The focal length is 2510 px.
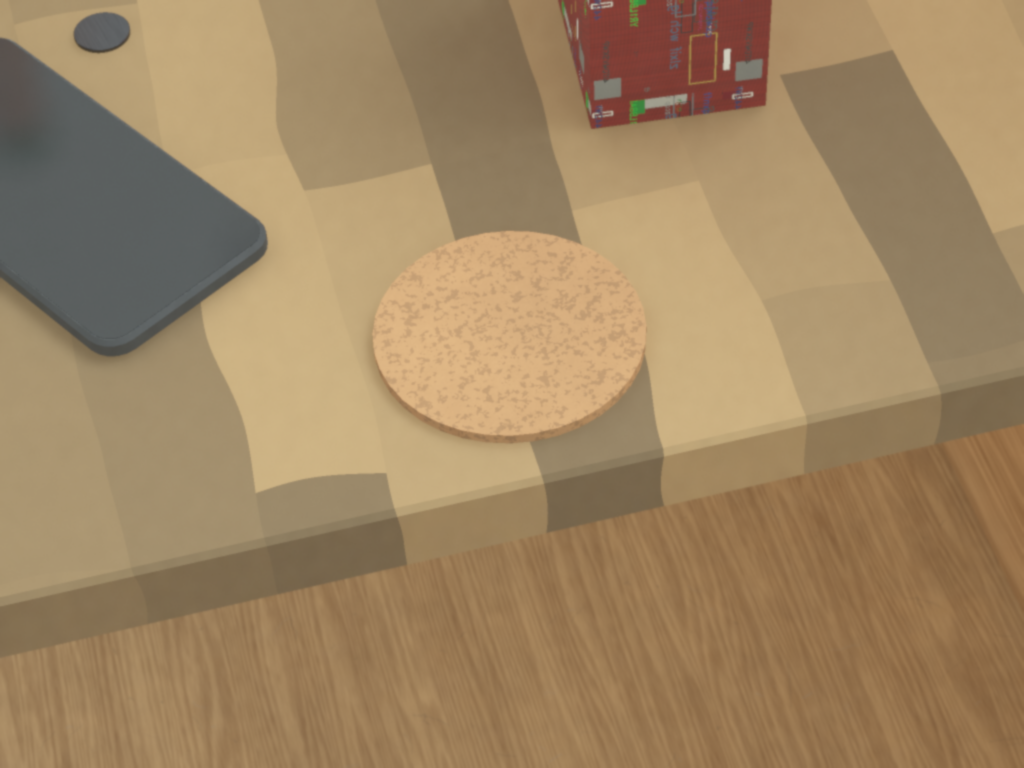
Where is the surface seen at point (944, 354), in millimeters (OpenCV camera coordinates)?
(142, -10, 823)

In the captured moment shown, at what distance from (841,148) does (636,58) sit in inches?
3.15

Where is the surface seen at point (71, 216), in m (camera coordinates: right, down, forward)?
(-0.152, -0.058, 0.867)

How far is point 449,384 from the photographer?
0.817 meters

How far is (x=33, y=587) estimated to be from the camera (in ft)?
2.541

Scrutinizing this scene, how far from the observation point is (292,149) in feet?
2.942

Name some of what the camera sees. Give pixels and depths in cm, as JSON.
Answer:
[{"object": "coaster", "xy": [509, 337], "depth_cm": 82.9}]

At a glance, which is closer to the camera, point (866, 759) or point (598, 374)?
point (598, 374)

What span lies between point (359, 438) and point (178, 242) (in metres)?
0.104

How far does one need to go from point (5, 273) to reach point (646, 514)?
0.947 meters

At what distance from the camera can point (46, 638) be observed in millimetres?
790

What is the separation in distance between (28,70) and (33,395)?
151mm

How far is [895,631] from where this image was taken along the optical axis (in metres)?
1.682

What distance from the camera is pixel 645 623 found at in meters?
1.693

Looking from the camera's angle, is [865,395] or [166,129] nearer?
[865,395]

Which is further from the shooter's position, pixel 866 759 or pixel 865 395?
pixel 866 759

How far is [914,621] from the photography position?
1.686 m

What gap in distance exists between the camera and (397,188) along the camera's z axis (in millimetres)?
882
